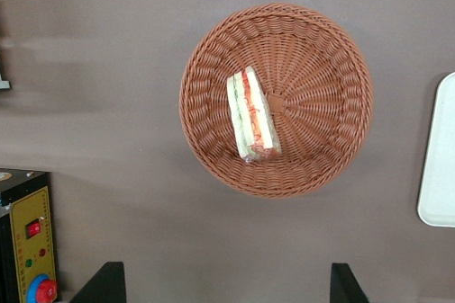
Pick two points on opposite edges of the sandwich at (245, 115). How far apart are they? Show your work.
Real size: about 5.6 cm
Edge pixels: (231, 120), (269, 109)
Apparent size = sqrt((269 - 231)^2 + (120 - 109)^2) = 40 px
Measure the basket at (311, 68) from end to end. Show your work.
Real size: about 29.2 cm
Edge pixels: (232, 187), (319, 13)
Apparent size = sqrt((319 - 232)^2 + (187 - 13)^2) = 195 px
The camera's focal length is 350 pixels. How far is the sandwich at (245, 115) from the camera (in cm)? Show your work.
Distance = focal length * real size / apparent size = 350 * 5.6 / 40 = 49.0 cm
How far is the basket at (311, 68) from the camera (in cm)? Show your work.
Distance = focal length * real size / apparent size = 350 * 29.2 / 195 = 52.4 cm
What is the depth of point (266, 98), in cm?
56.1
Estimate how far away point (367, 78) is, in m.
0.512
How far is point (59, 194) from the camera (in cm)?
64.3
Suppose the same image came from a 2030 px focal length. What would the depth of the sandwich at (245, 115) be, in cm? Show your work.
Distance = focal length * real size / apparent size = 2030 * 5.6 / 40 = 284.2 cm
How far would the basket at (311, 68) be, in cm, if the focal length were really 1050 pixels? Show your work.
Distance = focal length * real size / apparent size = 1050 * 29.2 / 195 = 157.2 cm
